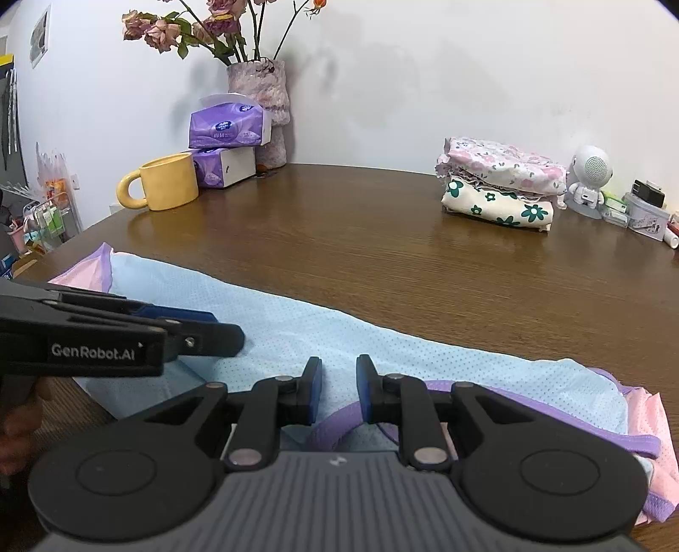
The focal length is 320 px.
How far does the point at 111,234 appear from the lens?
38.3 cm

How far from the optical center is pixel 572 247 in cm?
32.6

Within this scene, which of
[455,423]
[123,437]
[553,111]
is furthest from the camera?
[553,111]

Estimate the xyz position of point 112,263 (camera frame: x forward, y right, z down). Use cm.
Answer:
(29.0, -25.5, -2.6)

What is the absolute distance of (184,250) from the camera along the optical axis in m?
0.323

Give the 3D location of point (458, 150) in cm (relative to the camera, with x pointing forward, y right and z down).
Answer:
(35.1, 14.9, -17.1)

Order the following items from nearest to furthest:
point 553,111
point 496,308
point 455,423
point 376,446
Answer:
point 455,423 → point 376,446 → point 496,308 → point 553,111

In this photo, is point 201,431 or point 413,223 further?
point 413,223

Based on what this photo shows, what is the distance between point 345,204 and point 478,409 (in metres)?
0.382

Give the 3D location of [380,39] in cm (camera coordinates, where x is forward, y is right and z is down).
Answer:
(48.8, 8.3, -49.7)

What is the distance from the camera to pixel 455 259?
29.3cm

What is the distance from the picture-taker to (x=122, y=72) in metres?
0.712

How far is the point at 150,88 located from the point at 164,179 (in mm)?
627

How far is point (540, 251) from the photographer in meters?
0.313

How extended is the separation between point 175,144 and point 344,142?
54.2 centimetres

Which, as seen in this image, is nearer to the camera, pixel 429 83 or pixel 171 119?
pixel 429 83

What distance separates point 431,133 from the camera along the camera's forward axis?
0.562 m

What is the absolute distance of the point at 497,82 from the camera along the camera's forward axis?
1.495 feet

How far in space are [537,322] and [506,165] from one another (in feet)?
0.722

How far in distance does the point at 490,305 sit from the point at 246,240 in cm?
25.3

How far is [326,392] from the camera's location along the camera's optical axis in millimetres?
142
